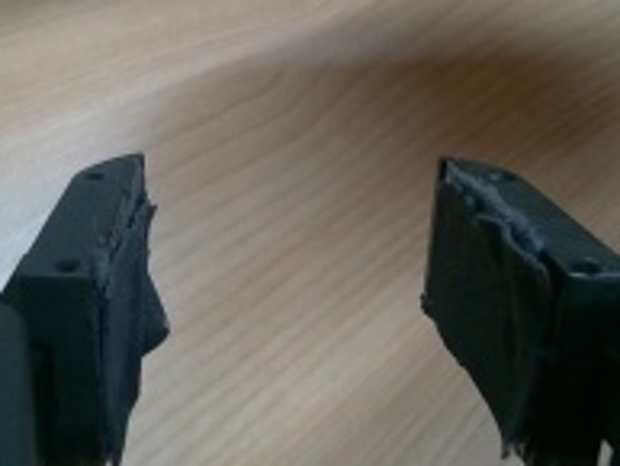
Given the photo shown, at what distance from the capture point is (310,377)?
19.5 centimetres

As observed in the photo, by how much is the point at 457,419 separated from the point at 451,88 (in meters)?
0.123

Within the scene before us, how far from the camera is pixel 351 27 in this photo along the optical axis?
26.0cm

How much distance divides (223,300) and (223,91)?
71mm

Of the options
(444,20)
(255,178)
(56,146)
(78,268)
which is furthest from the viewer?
(444,20)

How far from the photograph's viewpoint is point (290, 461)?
183 millimetres

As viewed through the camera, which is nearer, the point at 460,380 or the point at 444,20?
the point at 460,380

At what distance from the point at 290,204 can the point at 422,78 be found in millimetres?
84

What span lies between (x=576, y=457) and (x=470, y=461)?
12.6 cm

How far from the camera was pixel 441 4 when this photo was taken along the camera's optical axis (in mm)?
289

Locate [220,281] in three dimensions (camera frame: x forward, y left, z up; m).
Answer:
(0.194, 0.026, -0.013)

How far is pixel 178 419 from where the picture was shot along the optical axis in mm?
174

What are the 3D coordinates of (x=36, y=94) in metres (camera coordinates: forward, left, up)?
(0.192, 0.079, 0.040)

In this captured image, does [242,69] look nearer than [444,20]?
Yes

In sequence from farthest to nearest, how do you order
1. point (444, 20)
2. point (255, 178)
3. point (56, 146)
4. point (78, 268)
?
point (444, 20) > point (255, 178) > point (56, 146) > point (78, 268)

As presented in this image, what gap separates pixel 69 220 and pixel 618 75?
296 millimetres

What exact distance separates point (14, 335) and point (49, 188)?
126mm

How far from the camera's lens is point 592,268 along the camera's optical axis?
0.079 m

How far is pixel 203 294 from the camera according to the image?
19.0 cm

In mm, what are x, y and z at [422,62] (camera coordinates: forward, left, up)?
(269, -42, 65)

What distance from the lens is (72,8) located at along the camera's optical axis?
209 millimetres

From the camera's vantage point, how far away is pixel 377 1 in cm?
27.2

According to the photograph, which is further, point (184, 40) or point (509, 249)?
point (184, 40)
